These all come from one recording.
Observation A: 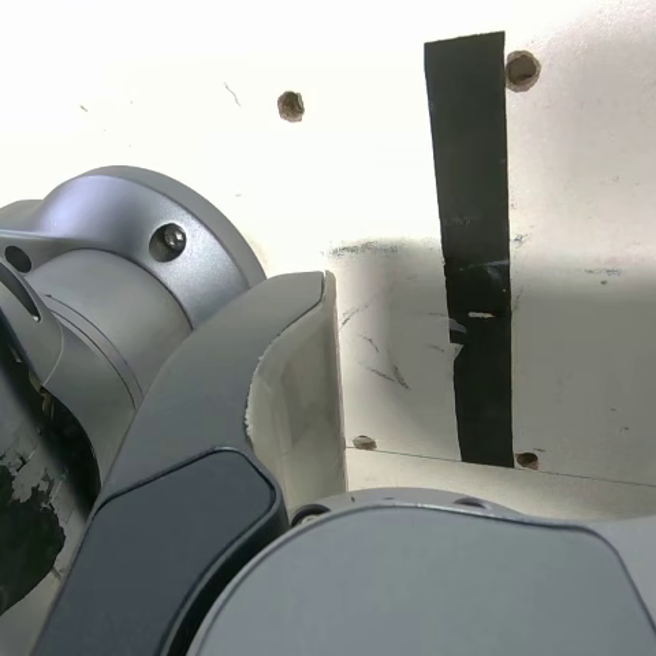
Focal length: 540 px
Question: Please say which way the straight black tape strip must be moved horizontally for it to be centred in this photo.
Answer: Left.

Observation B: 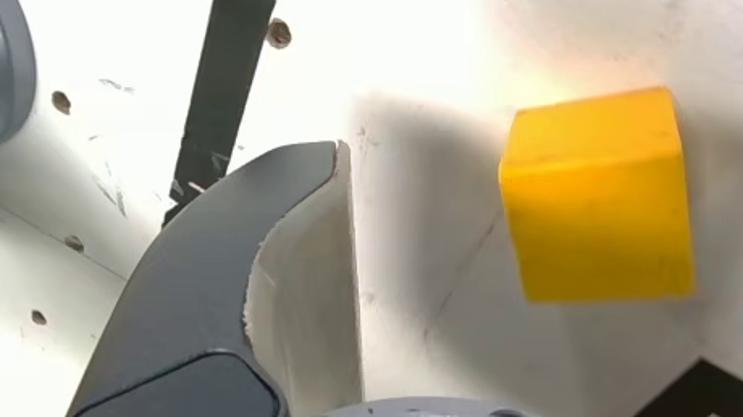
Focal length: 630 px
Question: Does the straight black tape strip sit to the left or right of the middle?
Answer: Left.

